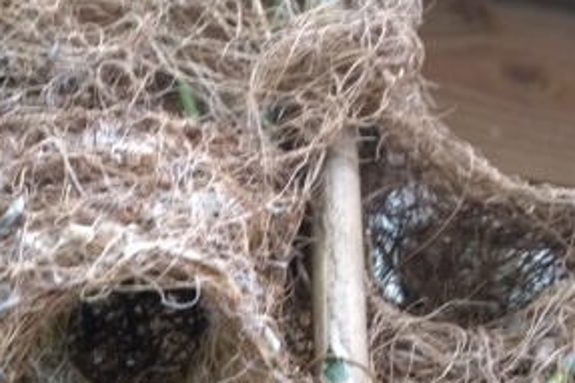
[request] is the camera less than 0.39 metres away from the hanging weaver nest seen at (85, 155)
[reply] nope
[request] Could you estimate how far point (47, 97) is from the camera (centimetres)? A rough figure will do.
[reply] Looking through the camera, point (47, 97) is about 99 centimetres away.
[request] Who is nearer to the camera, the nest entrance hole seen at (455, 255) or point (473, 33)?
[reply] Looking at the nest entrance hole seen at (455, 255) and point (473, 33), what sits nearer the lens is the nest entrance hole seen at (455, 255).
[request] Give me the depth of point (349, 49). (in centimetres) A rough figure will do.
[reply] The distance between the lens and point (349, 49) is 100 centimetres.
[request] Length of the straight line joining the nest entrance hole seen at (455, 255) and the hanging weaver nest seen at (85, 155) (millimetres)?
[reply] The nest entrance hole seen at (455, 255) and the hanging weaver nest seen at (85, 155) are 205 millimetres apart.
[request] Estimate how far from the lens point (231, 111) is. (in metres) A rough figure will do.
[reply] The camera sees point (231, 111) at a depth of 1.00 metres.
